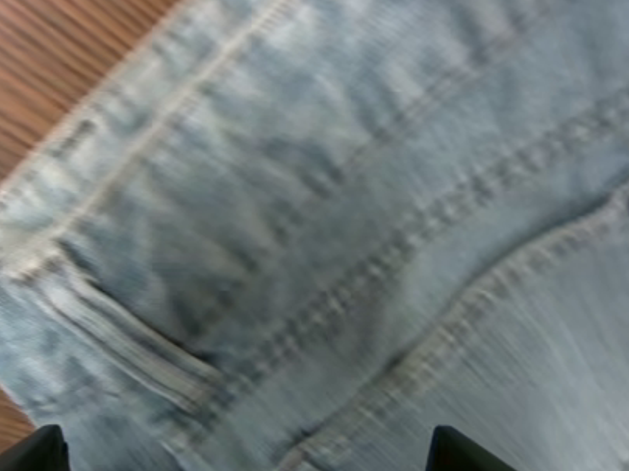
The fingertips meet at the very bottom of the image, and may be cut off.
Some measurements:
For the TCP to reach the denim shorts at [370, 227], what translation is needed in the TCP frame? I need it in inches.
It needs 1.2 in to the right, 1.0 in up and 2.0 in forward.
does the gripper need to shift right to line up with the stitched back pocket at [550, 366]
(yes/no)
Yes.
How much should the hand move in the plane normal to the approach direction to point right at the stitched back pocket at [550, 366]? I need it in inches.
In the gripper's own frame, pointing the fingers straight at the stitched back pocket at [550, 366] calls for a shift of 3.9 in to the right and 1.1 in down.
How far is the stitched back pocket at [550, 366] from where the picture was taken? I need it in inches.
About 6.5 in.
